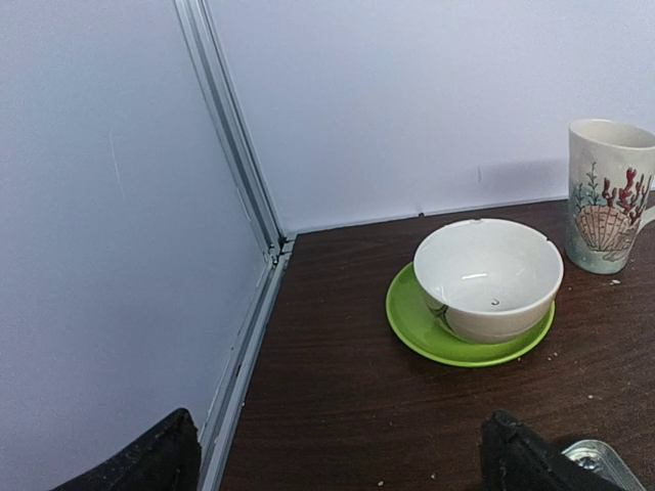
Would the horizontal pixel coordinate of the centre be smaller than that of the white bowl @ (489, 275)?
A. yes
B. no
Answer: A
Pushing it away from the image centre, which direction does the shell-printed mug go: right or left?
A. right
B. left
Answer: A
